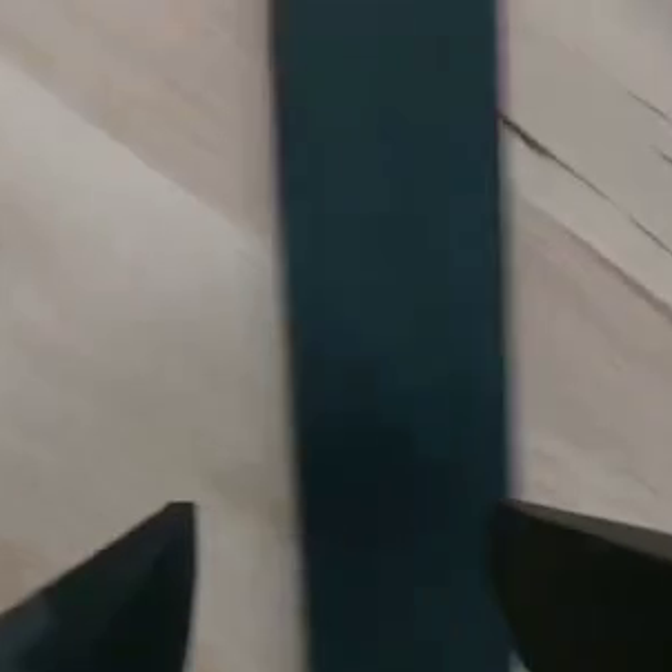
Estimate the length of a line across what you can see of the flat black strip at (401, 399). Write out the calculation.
Actual span ≈ 5.0 cm
Edges: (295, 403), (504, 397)
Apparent span = √((504 - 295)² + (403 - 397)²) = 209 px
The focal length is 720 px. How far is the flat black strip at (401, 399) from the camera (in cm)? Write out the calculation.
Depth = focal length × actual span / apparent span = 720 × 5.0 / 209 = 17.2 cm
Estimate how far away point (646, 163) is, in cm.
17.1
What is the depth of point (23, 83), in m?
0.15
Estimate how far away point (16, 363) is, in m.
0.16
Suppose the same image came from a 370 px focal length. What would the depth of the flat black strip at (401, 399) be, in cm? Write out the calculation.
Depth = focal length × actual span / apparent span = 370 × 5.0 / 209 = 8.9 cm
